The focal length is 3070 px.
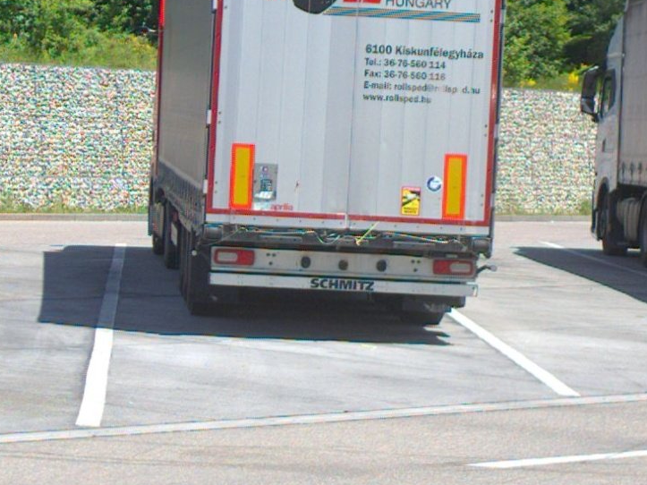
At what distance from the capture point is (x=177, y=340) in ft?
84.8

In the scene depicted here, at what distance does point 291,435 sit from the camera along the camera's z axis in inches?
734

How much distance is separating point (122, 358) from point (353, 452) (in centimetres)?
654

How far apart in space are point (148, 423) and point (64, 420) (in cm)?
55

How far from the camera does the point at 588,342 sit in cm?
2773

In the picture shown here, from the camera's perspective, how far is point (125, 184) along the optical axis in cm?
5516

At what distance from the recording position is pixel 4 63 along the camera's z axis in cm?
5353

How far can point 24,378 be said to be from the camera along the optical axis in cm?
2199

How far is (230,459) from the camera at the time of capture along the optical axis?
55.0ft

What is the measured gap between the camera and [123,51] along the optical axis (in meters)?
57.2

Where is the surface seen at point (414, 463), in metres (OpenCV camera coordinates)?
(0.49, 1.19, 16.61)

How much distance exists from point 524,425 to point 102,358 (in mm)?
4991

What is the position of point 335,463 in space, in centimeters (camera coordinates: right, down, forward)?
(6, 119, 1657)

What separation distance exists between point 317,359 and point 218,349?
92cm

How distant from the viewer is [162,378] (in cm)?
2240

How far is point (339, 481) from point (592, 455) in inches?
94.9

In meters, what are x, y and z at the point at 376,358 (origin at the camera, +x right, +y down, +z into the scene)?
(0.43, 0.95, 25.34)
